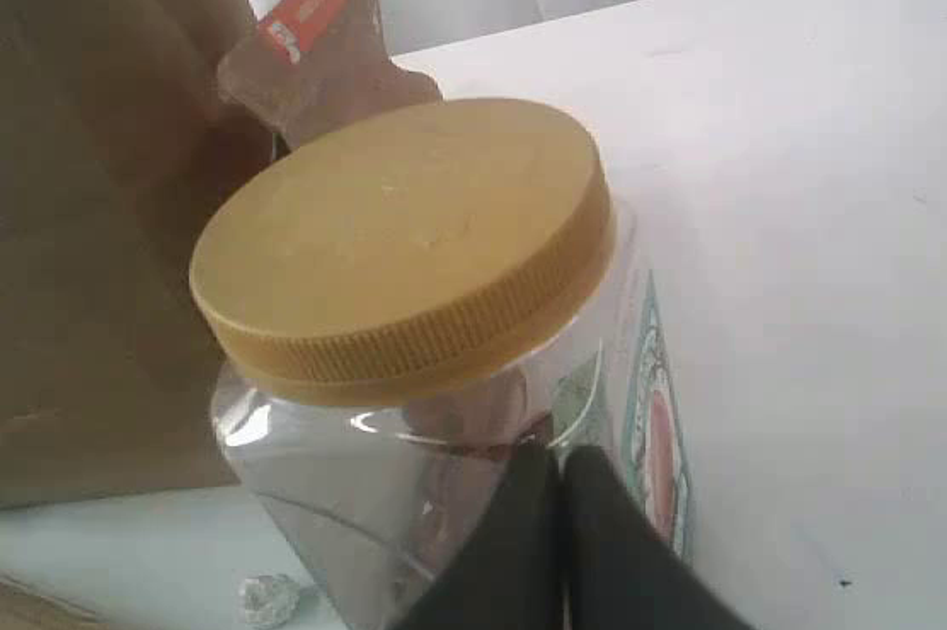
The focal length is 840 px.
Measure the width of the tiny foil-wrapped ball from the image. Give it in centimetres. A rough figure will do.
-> 2 cm.
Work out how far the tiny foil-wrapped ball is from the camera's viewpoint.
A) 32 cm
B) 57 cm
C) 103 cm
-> A) 32 cm
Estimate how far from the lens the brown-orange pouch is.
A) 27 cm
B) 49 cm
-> A) 27 cm
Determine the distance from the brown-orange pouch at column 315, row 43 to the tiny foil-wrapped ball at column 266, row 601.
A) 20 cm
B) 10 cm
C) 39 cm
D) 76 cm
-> A) 20 cm
